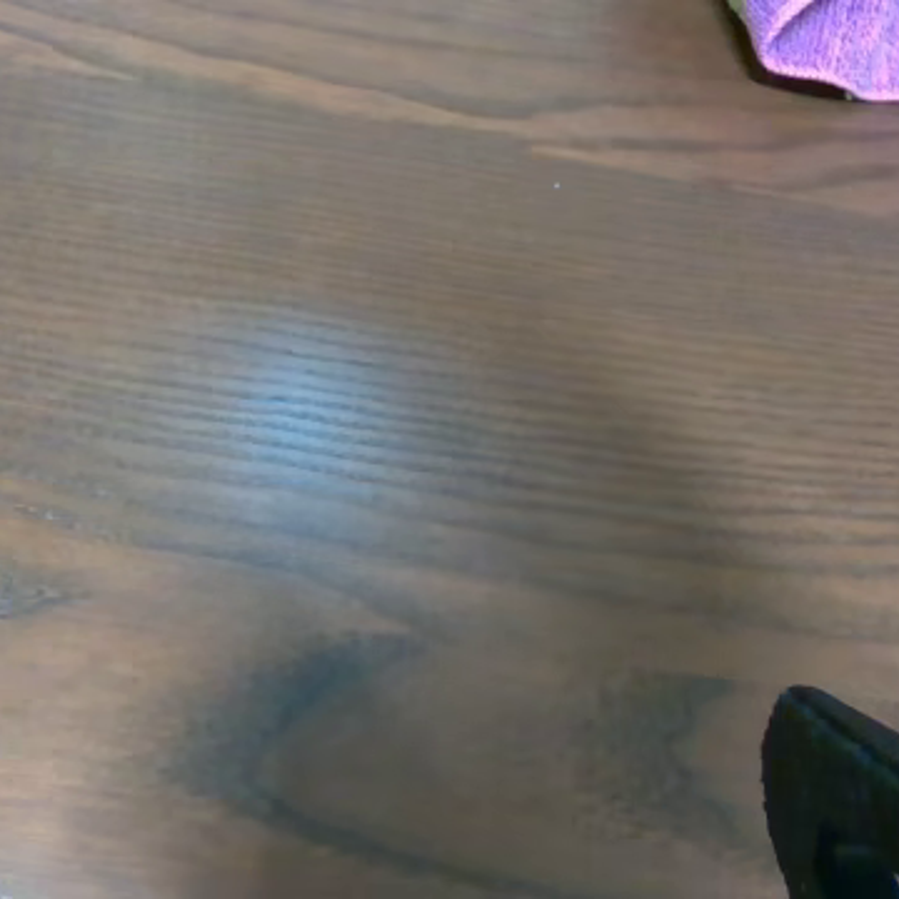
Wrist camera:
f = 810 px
Prompt: What lateral offset do the fingertips have to make up to be aligned with the purple cloth near [890, 48] in inches?
Response: Right: 7.9 inches.

Prompt: Estimate the distance from the camera to the purple cloth near [890, 48]. [inches]
Response: 12.1 inches.

